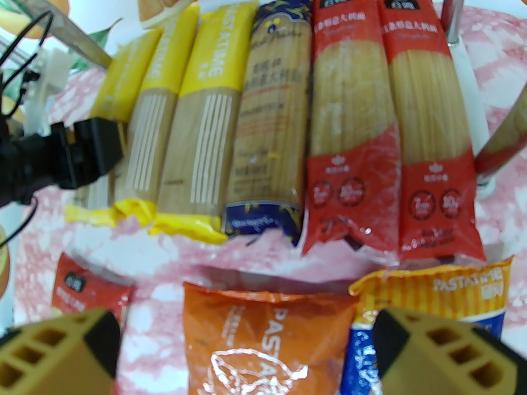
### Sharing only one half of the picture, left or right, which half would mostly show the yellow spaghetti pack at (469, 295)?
right

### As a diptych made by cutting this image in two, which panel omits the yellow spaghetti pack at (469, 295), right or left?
left

